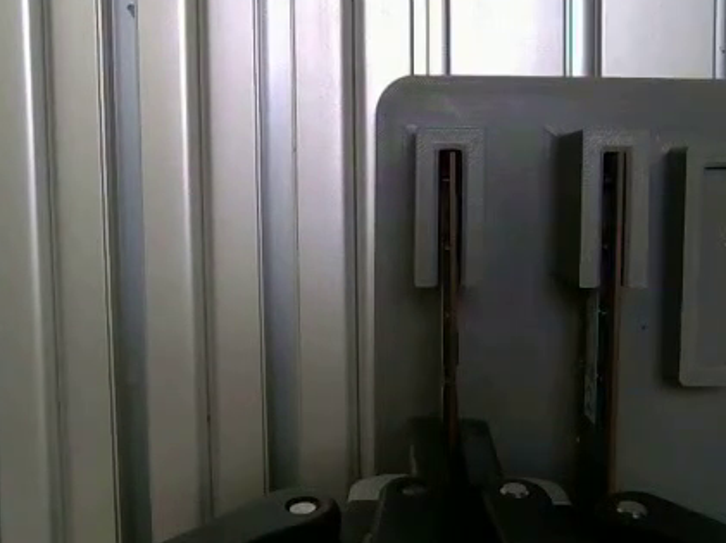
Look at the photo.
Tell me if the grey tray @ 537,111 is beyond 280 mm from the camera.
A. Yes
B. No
B
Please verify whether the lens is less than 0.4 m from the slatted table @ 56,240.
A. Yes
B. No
A
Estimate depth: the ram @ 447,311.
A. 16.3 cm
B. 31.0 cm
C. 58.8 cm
A
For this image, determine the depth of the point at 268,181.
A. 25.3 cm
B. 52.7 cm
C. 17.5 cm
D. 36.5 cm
C
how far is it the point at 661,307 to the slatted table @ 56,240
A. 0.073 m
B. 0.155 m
B
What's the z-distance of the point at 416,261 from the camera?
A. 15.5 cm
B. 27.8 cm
A
